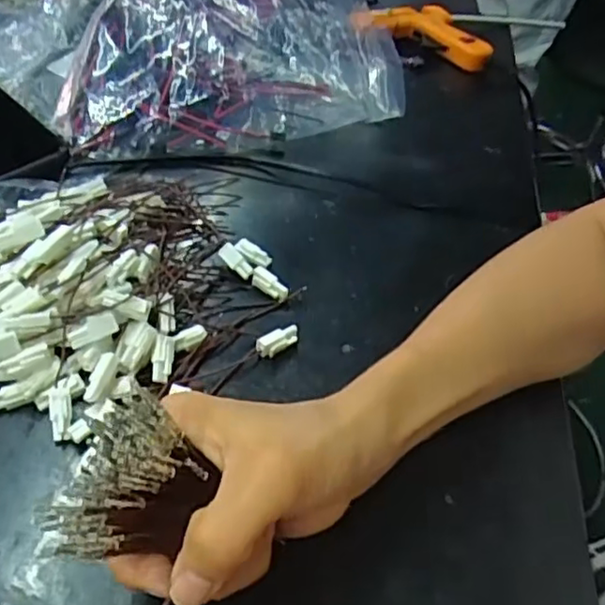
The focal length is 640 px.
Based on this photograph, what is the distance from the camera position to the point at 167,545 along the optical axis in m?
0.228

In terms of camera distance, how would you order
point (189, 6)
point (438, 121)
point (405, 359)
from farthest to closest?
point (438, 121), point (189, 6), point (405, 359)

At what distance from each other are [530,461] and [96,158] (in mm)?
352

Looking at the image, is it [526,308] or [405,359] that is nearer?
[405,359]

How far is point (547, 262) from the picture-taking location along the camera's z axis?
360 millimetres

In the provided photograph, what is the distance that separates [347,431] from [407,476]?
8.2 cm

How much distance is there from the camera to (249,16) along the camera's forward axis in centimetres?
48.6

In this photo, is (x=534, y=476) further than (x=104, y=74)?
No

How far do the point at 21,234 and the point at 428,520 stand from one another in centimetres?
25.7

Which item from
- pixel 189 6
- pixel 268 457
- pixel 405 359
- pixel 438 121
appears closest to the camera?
pixel 268 457

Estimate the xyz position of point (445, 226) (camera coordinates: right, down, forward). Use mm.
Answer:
(101, -56, 468)

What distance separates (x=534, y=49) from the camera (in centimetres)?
144.5

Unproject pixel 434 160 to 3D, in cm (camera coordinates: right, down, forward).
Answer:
(10.7, -11.6, 52.6)

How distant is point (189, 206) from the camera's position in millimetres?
437

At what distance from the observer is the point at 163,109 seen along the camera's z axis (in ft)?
1.563

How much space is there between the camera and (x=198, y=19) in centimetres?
47.6

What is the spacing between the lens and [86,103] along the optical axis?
0.463m

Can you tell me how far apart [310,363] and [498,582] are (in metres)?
0.136

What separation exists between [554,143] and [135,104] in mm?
1591

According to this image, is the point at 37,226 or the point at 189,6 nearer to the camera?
the point at 37,226

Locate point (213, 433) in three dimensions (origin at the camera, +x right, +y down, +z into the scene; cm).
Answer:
(-3.4, 4.9, 24.5)

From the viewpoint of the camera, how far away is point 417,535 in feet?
1.029

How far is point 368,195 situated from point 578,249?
16.1cm
